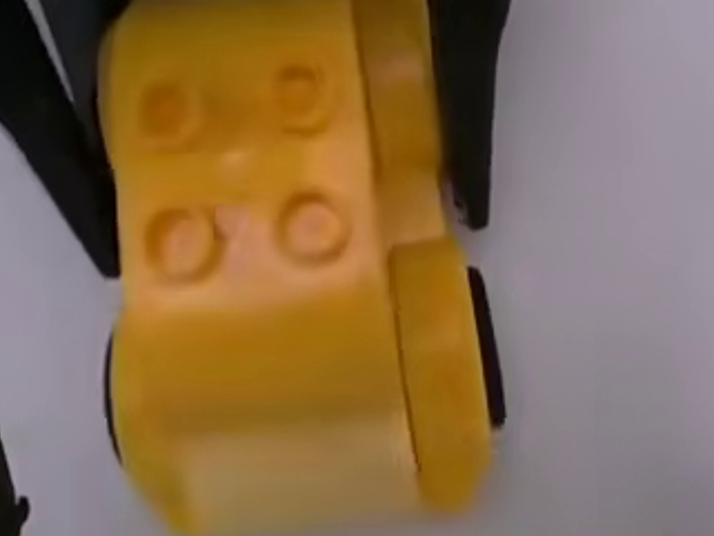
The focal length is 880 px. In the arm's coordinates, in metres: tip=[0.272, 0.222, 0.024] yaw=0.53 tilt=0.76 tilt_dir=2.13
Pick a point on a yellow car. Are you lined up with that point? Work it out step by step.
Yellow car: pixel (274, 334)
Spot straight below the gripper: (406, 454)
Offset right in the image: about -0.016 m
Offset up in the image: about 0.015 m
Image right, in the arm's axes = (cos(yaw), sin(yaw)) = (cos(0.53), sin(0.53)) = (0.863, 0.506)
Image up, in the arm's axes = (-sin(yaw), cos(yaw)) = (-0.506, 0.863)
Move = offset right * image right + offset up * image up = -0.016 * (0.863, 0.506) + 0.015 * (-0.506, 0.863) = (-0.021, 0.005) m
New position = tip + move = (0.272, 0.222) + (-0.021, 0.005) = (0.251, 0.227) m
Distance to move = sqrt((-0.021)^2 + 0.005^2) = 0.022 m
Lined up (within 0.02 m)? 0.022 >= 0.02, so no
